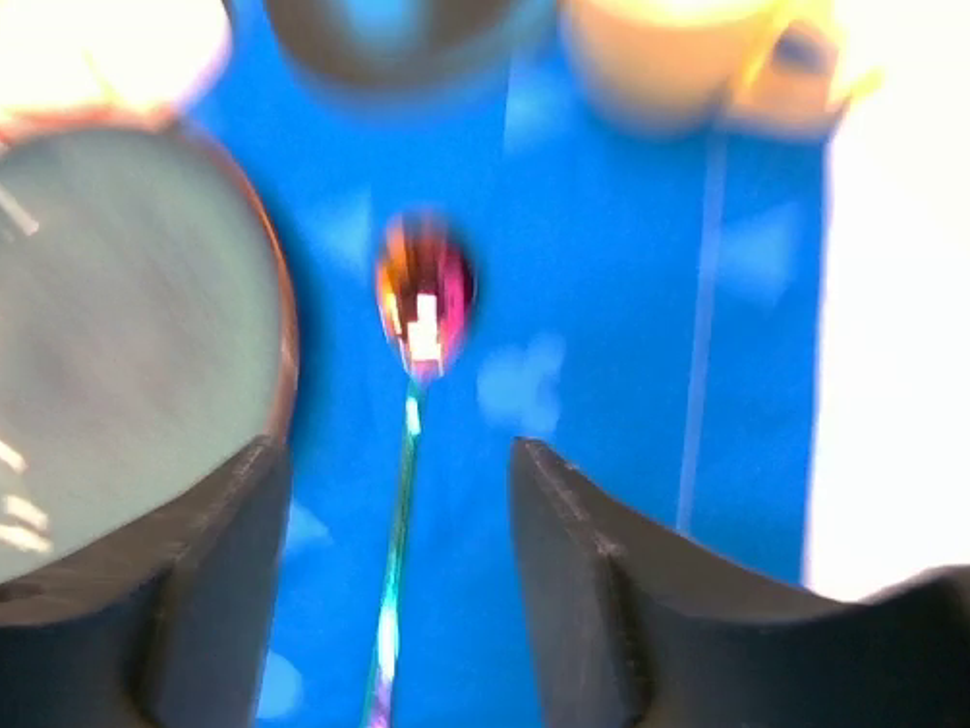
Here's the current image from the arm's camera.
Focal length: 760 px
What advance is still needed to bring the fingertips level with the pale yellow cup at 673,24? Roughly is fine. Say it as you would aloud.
thirteen centimetres
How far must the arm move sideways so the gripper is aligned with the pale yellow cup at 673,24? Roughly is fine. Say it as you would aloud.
eight centimetres to the right
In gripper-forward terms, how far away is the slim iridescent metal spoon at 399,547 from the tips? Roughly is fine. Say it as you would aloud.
five centimetres
